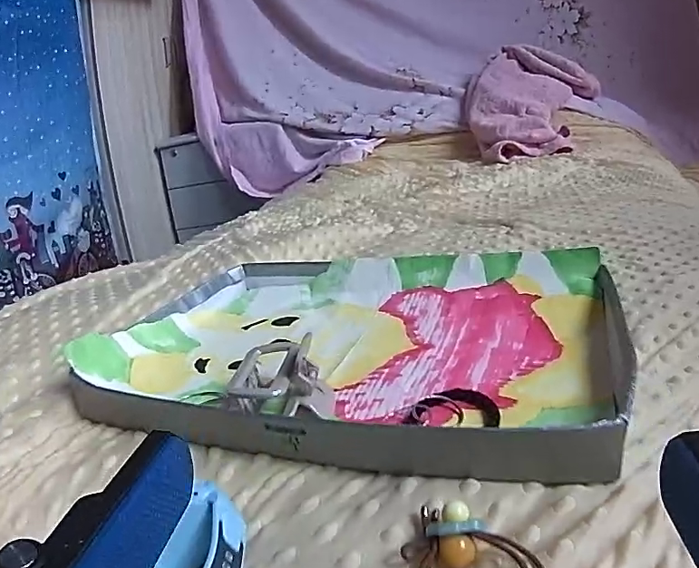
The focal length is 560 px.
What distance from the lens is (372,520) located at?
0.238 metres

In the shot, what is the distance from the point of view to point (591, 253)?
16.89 inches

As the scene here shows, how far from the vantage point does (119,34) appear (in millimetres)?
1427

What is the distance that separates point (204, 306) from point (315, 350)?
14.0cm

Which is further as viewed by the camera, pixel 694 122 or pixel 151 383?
pixel 694 122

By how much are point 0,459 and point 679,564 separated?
0.376m

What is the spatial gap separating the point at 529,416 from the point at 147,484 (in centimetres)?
24.4

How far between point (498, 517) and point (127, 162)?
1.533 metres

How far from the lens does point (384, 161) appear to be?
1.354 metres

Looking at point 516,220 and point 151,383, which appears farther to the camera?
point 516,220

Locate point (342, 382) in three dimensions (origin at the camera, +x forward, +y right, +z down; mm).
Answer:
(366, -5, 65)

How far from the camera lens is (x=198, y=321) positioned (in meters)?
0.486

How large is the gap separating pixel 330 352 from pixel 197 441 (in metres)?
0.136

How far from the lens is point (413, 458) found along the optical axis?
0.836 ft

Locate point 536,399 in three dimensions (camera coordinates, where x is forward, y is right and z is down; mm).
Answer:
(308, 108, 68)

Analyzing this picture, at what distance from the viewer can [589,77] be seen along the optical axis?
1247 millimetres

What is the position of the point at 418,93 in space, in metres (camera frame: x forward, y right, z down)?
(1.483, 0.184, -0.532)

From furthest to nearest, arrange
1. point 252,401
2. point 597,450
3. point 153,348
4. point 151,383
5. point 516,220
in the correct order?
point 516,220 → point 153,348 → point 151,383 → point 252,401 → point 597,450

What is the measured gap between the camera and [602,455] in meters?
0.220

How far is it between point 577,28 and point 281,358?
1630 millimetres

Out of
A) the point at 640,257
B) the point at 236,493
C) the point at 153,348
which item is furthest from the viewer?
the point at 640,257

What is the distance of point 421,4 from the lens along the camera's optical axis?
1615mm

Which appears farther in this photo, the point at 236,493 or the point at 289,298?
the point at 289,298
